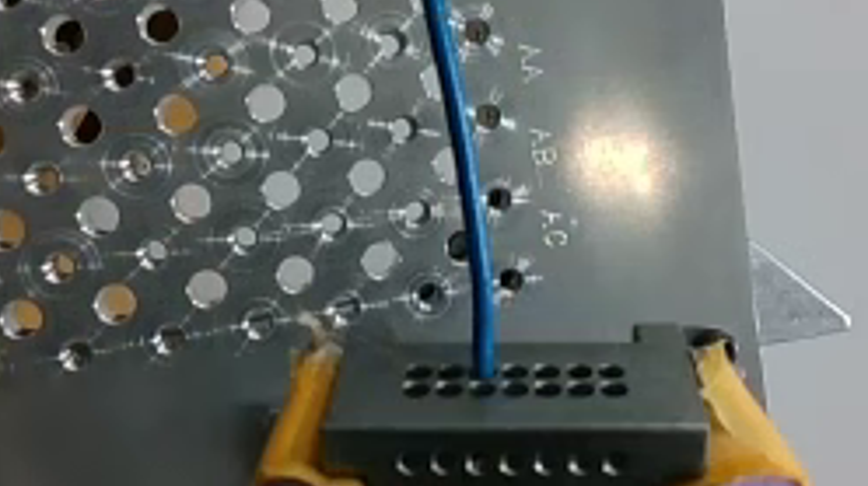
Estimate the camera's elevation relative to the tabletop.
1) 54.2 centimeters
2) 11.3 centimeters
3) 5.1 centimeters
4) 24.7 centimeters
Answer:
4
